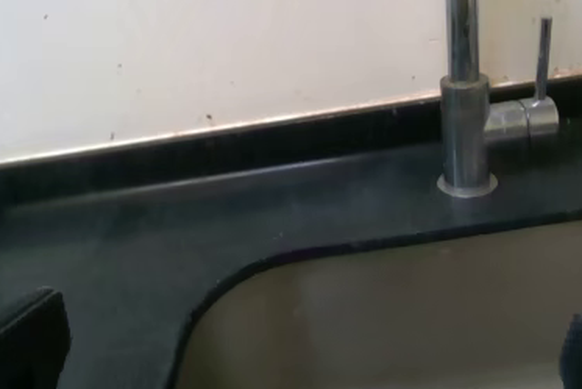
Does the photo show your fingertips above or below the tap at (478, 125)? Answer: below
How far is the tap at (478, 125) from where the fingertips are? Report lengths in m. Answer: 0.317 m
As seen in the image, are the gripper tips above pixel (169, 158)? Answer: no
